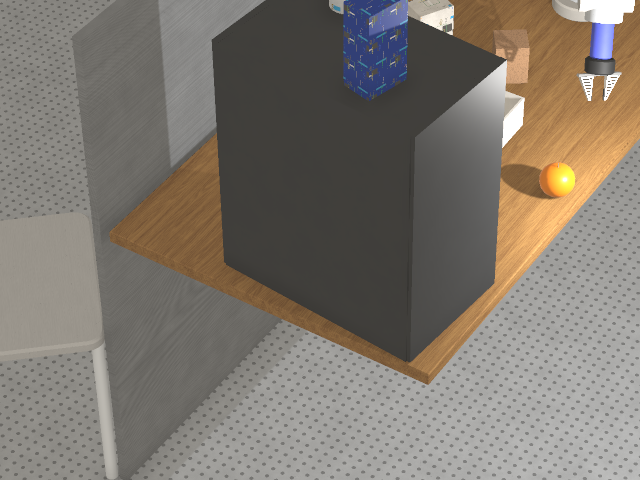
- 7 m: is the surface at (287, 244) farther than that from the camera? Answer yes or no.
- No.
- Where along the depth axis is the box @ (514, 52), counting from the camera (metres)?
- About 4.80 m.
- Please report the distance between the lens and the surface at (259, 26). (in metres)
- About 4.09 m.
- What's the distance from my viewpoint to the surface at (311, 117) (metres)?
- About 3.99 m.
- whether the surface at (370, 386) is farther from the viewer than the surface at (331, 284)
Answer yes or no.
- Yes.
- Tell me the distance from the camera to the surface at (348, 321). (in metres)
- About 4.27 m.
